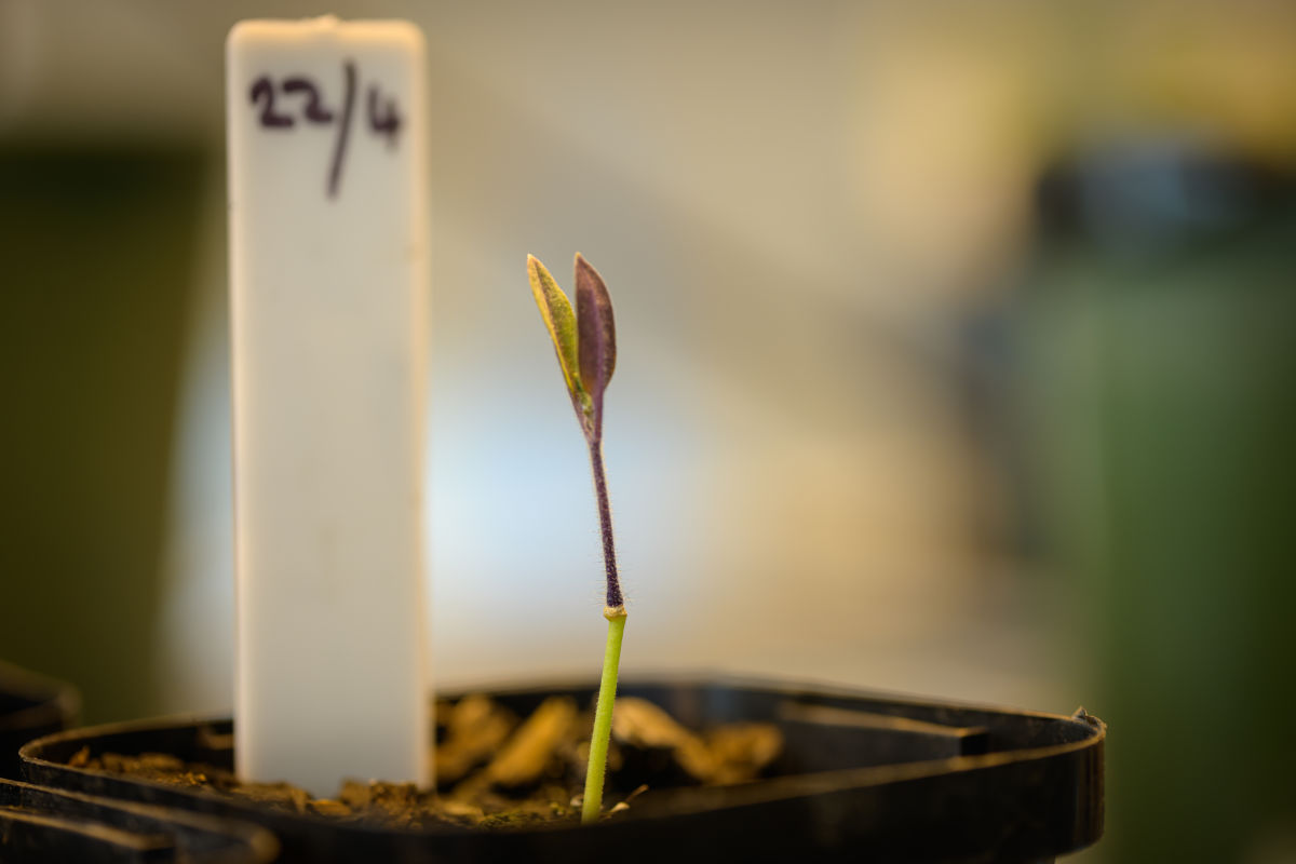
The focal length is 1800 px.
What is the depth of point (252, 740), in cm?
16.5
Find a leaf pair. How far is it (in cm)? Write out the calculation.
Position in the image: (579, 337)
Edges: (577, 253), (601, 437)
Apparent size = √((601 − 577)² + (437 − 253)²) = 186 px
True size ≈ 1.4 cm
Distance = focal length × true size / apparent size = 1800 × 1.4 / 186 = 13.5 cm
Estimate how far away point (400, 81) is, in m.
0.167
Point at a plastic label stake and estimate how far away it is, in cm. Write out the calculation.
Position in the image: (331, 400)
Edges: (324, 24), (331, 794)
Apparent size = √((331 − 324)² + (794 − 24)²) = 770 px
True size ≈ 7.1 cm
Distance = focal length × true size / apparent size = 1800 × 7.1 / 770 = 16.6 cm
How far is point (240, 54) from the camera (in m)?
0.164
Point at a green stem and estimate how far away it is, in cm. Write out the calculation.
Position in the image: (604, 718)
Edges: (589, 822), (620, 606)
Apparent size = √((620 − 589)² + (822 − 606)²) = 218 px
True size ≈ 1.7 cm
Distance = focal length × true size / apparent size = 1800 × 1.7 / 218 = 14.0 cm
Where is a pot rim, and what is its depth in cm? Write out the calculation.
Position in the image: (679, 797)
Edges: (34, 766), (1099, 742)
Apparent size = √((1099 − 34)² + (766 − 742)²) = 1065 px
True size ≈ 7.5 cm
Distance = focal length × true size / apparent size = 1800 × 7.5 / 1065 = 12.7 cm
